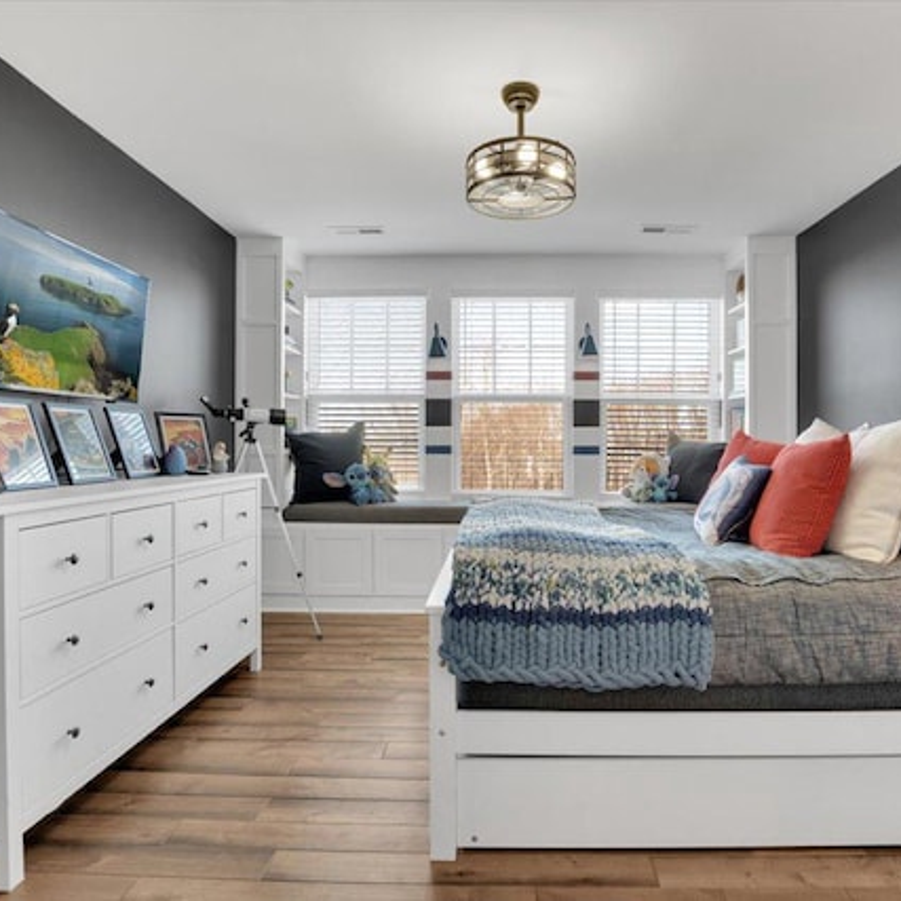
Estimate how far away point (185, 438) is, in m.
3.51
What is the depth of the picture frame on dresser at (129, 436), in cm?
306.4
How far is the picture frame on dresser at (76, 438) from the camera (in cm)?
257.7
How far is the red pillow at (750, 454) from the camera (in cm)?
296.1
